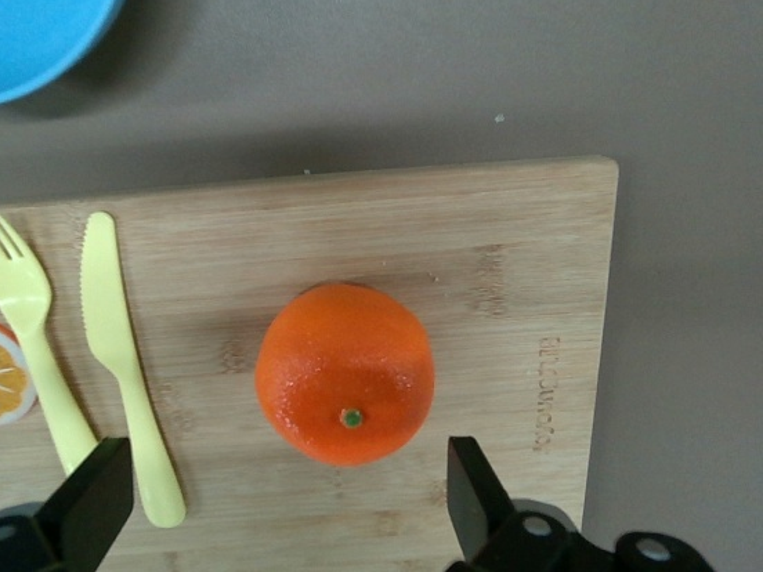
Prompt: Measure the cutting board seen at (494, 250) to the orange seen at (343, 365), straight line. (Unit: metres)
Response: 0.091

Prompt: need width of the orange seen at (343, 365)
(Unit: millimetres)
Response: 72

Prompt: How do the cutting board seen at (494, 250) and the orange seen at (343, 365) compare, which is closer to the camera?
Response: orange

